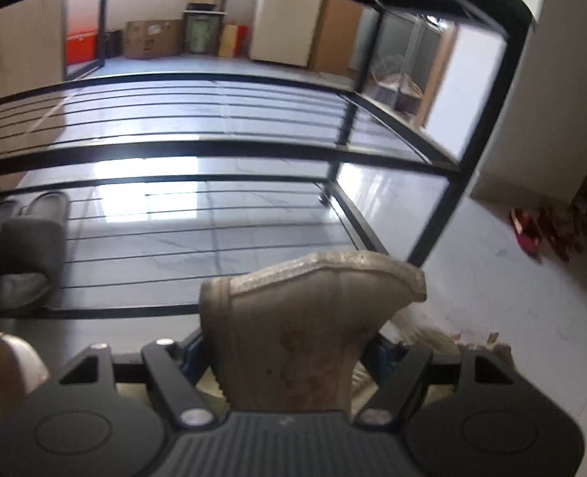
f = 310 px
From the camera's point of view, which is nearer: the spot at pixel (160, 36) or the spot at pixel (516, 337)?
spot at pixel (516, 337)

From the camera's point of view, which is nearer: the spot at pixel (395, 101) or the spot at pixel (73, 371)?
spot at pixel (73, 371)

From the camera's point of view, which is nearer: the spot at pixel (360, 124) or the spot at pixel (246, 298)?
spot at pixel (246, 298)

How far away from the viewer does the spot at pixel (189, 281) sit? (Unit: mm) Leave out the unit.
430

